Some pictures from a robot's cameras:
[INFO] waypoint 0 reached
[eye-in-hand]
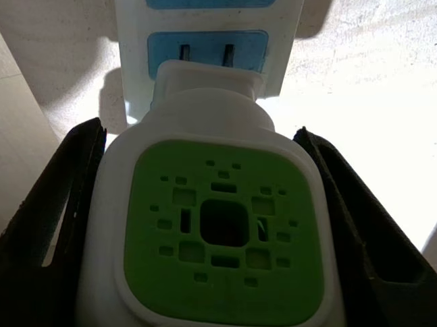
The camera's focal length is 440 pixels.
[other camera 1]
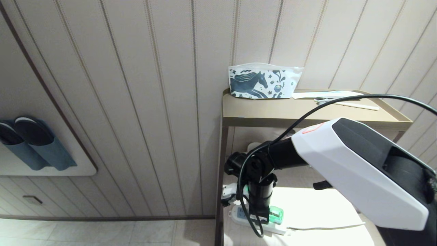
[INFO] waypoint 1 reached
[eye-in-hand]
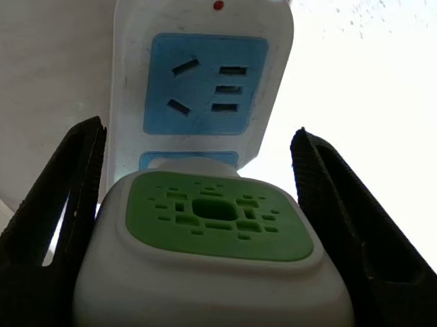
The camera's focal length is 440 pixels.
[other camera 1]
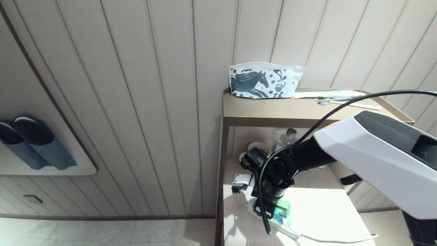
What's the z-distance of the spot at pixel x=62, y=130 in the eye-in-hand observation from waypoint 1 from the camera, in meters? Approximately 0.177 metres.
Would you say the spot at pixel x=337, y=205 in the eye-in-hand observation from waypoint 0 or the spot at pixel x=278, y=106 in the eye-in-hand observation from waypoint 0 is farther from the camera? The spot at pixel x=278, y=106 in the eye-in-hand observation from waypoint 0 is farther.
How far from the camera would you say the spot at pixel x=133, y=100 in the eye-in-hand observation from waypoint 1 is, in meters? Estimated at 0.144 metres.
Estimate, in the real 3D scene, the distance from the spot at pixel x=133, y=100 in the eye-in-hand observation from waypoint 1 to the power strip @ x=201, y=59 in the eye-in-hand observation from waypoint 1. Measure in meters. Roughly 0.026 metres.
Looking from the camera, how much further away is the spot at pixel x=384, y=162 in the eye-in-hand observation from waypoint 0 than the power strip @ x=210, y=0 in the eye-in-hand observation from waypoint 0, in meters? Depth difference is 0.121 metres.
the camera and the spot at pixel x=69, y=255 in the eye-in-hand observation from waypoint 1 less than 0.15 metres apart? Yes.
